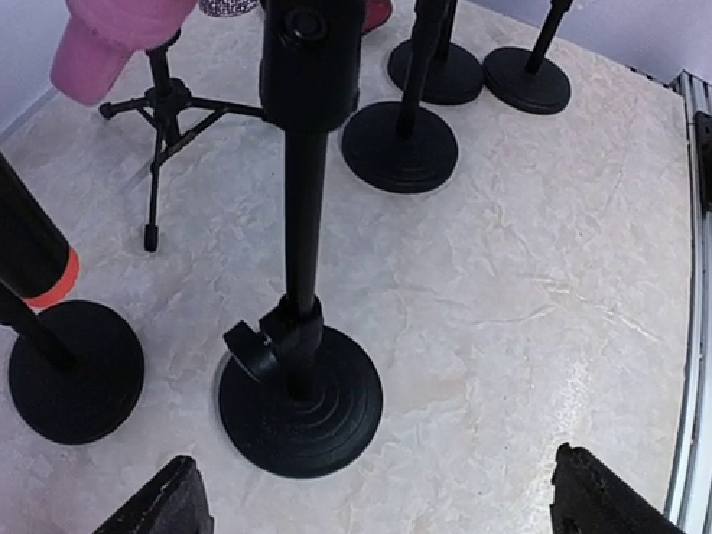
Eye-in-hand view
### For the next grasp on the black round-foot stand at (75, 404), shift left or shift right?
left

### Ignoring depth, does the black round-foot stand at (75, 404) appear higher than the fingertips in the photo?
yes

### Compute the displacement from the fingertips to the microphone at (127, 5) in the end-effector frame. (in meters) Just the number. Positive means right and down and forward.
-0.057, -0.089, 0.048

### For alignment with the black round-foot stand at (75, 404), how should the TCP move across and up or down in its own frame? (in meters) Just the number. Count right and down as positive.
-0.206, 0.152

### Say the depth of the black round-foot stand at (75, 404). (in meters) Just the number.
0.296

